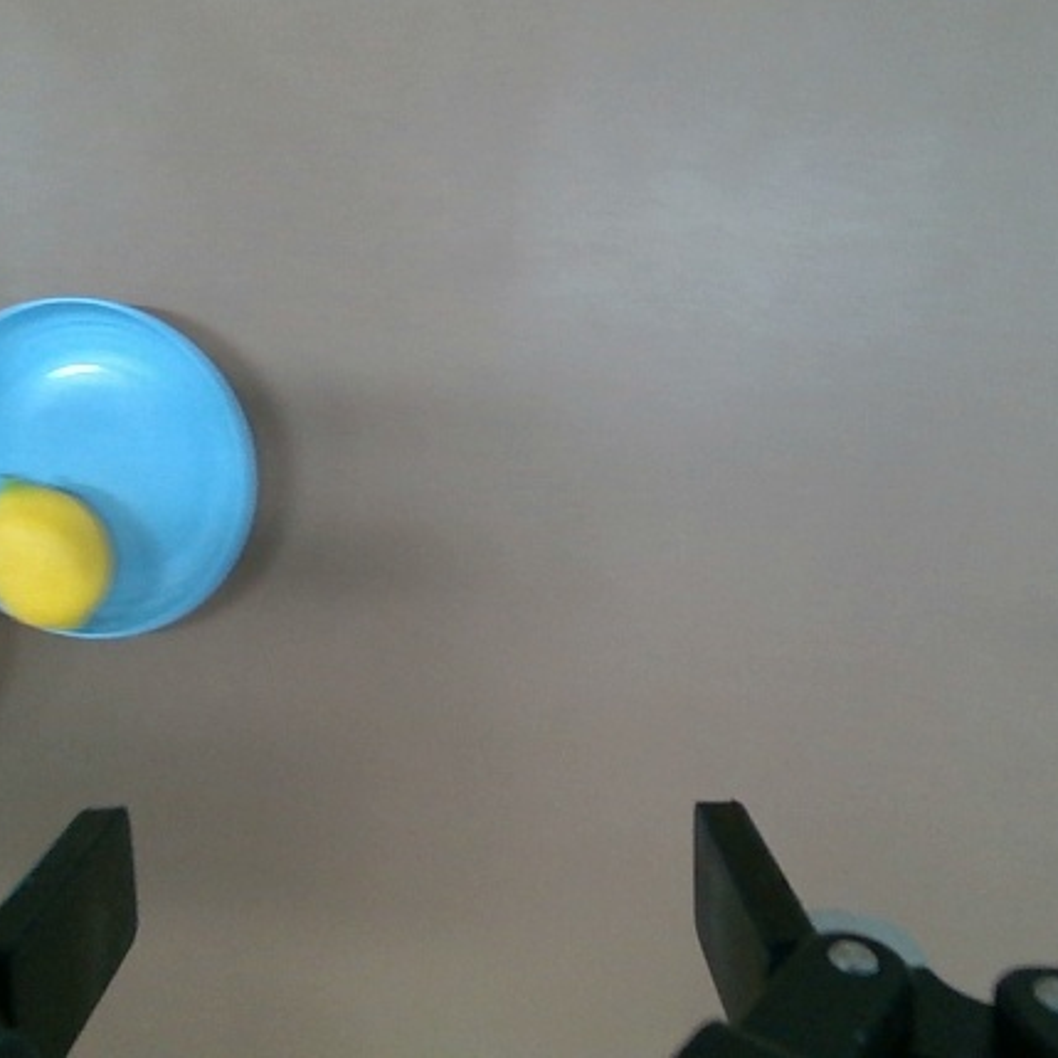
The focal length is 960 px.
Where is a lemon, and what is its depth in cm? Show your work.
Pixel: (43, 551)
Edges: (15, 614), (73, 497)
Span in the image = sqrt((73 - 15)**2 + (614 - 497)**2) = 131 px
True span ~ 7.1 cm
Distance from the camera = focal length * true span / span in the image = 960 * 7.1 / 131 = 52.0 cm
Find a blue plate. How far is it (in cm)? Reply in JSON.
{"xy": [82, 398], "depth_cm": 55.4}
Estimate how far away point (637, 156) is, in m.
0.52
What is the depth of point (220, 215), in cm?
53.5
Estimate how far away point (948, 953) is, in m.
0.58
